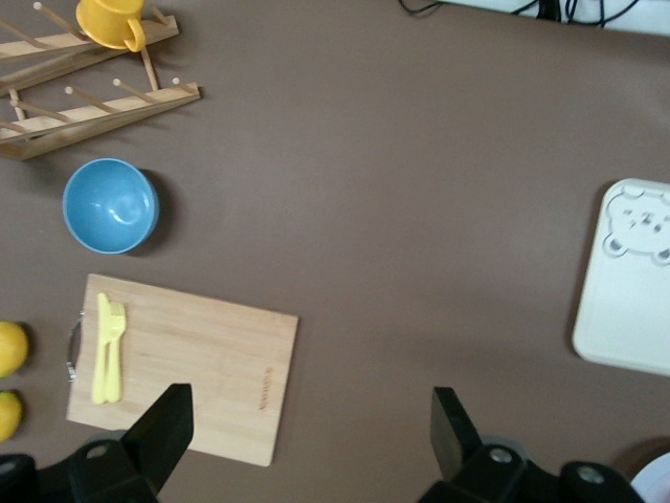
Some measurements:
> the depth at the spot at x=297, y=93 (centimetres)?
59.8
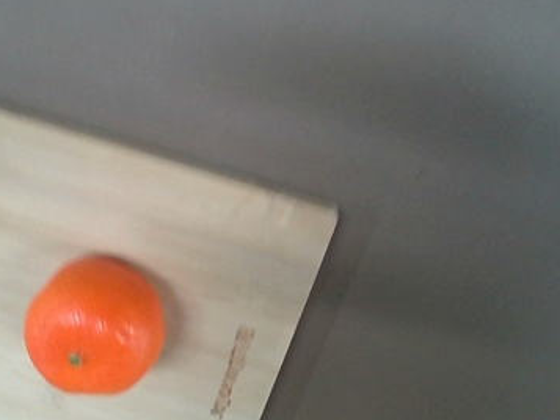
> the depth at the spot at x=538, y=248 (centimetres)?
35.3
